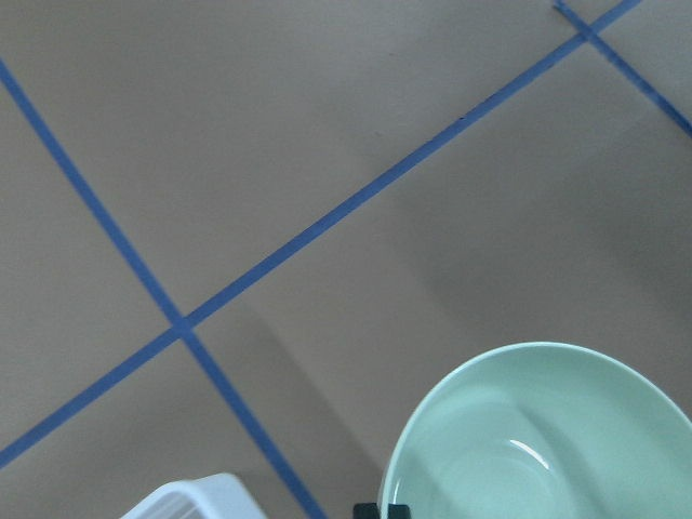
### The point at 36,489 is less than 70 cm from camera, true? Return a boolean.
True

### From the camera, how far is the pale mint-green bowl at 541,443?
Looking through the camera, the pale mint-green bowl at 541,443 is about 22.6 cm away.

### Find the depth of the point at 186,102.
The point at 186,102 lies at roughly 41.5 cm from the camera.

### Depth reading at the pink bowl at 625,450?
No pink bowl in view, so I can't say.

